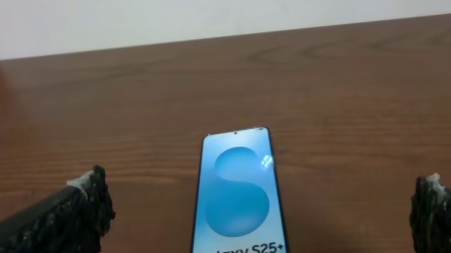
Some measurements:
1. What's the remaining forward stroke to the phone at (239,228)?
114 mm
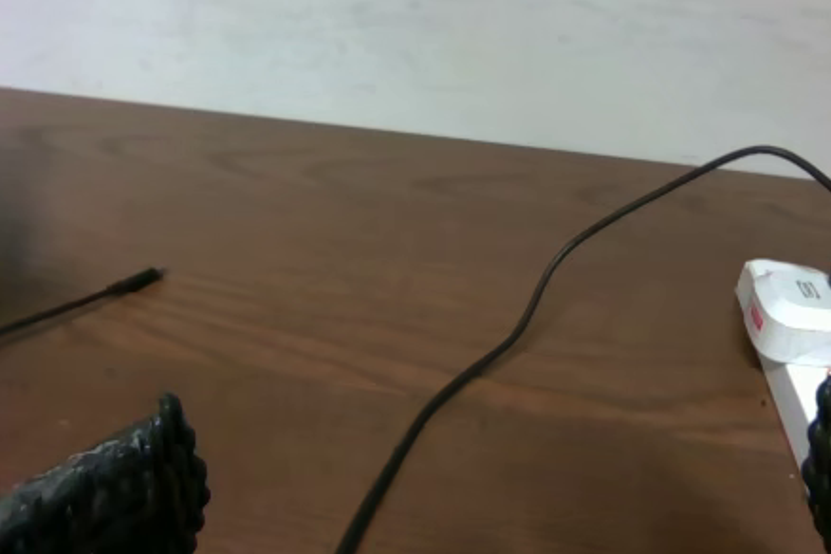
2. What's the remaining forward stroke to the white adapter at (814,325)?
195 mm
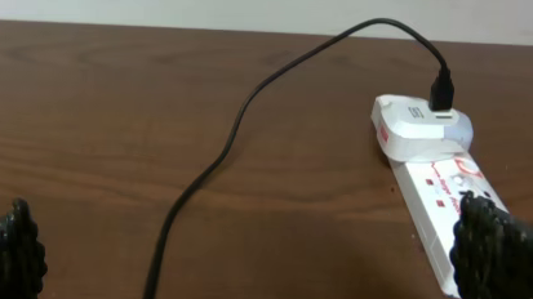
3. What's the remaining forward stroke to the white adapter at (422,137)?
207 mm
